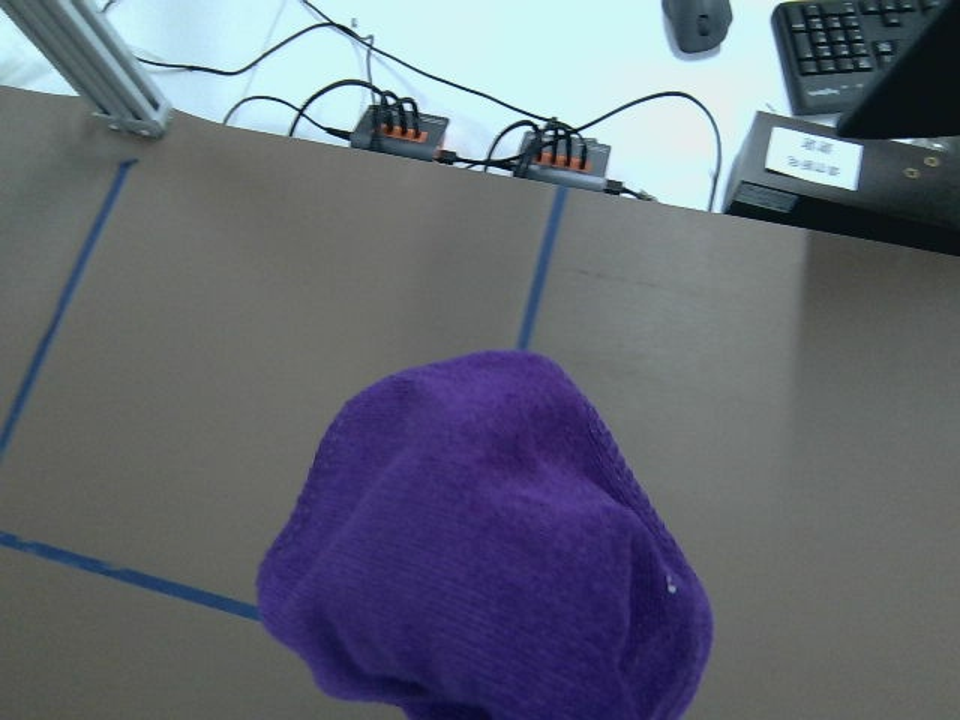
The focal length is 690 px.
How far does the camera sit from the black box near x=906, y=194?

61.8 centimetres

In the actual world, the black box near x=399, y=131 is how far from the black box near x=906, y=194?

48.2 centimetres

